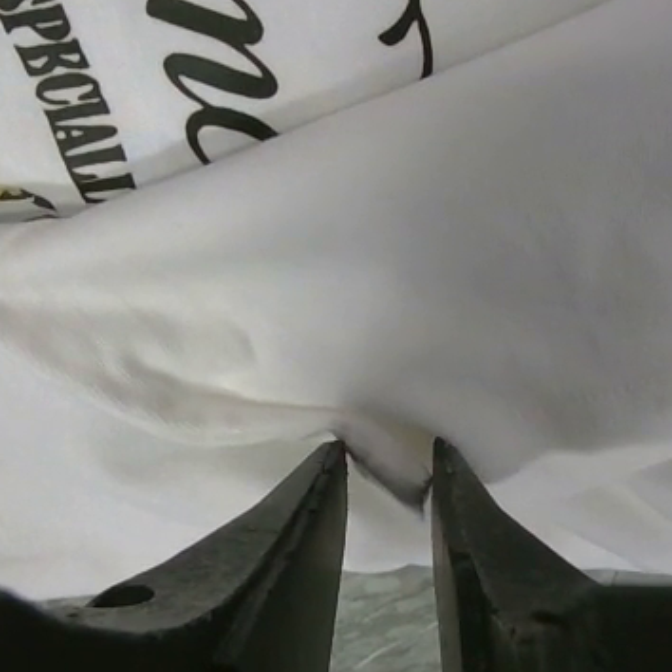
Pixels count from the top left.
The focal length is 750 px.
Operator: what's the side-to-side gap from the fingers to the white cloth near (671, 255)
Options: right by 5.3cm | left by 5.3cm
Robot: right by 5.3cm
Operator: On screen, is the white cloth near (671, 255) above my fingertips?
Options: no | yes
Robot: yes
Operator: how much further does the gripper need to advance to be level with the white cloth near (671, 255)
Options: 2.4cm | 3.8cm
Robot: 2.4cm
